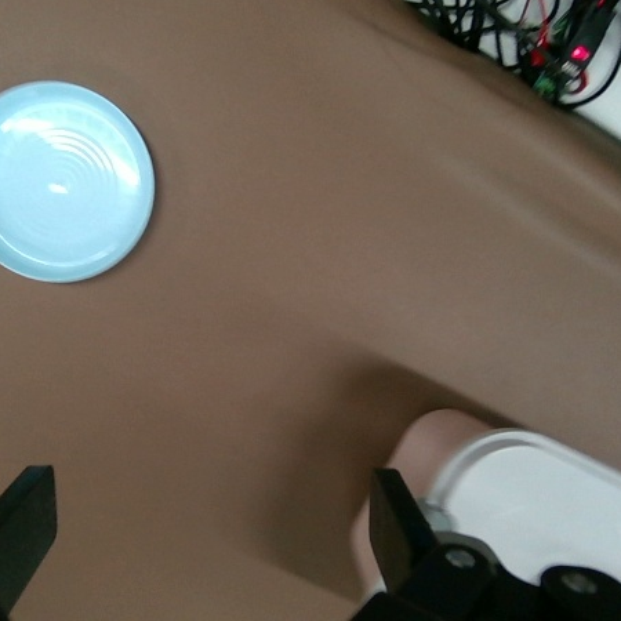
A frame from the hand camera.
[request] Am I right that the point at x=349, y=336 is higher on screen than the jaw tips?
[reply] Yep
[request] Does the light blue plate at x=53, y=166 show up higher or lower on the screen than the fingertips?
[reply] Higher
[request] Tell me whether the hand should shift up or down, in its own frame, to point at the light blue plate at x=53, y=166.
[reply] Up
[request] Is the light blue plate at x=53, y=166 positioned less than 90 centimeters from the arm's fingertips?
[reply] Yep
